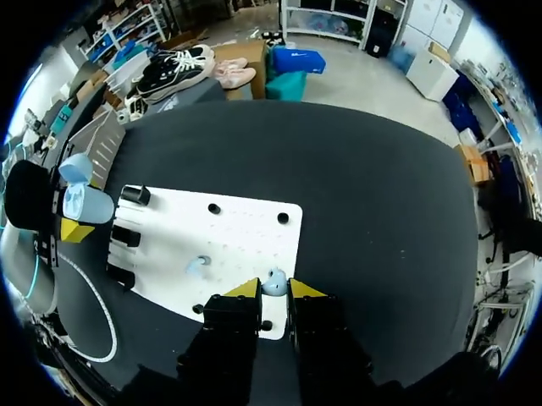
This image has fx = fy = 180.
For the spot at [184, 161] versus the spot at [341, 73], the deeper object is the spot at [341, 73].
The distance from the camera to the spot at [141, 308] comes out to 18.4 cm.
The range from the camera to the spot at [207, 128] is 25.2 cm.
